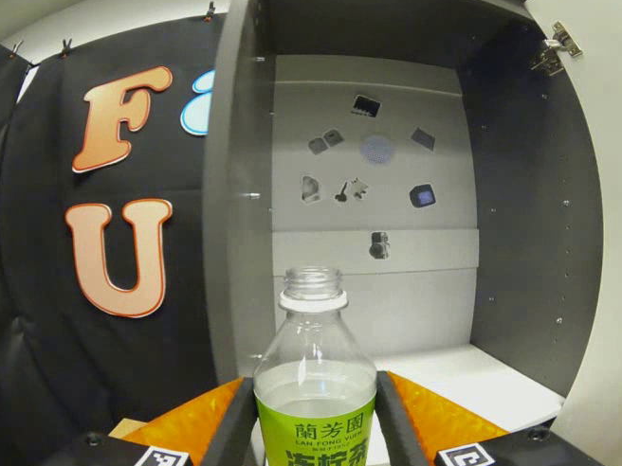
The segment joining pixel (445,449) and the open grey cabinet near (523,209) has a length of 39.9 cm.
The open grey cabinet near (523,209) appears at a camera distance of 34.9 cm.
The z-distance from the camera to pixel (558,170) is 27.1 cm.
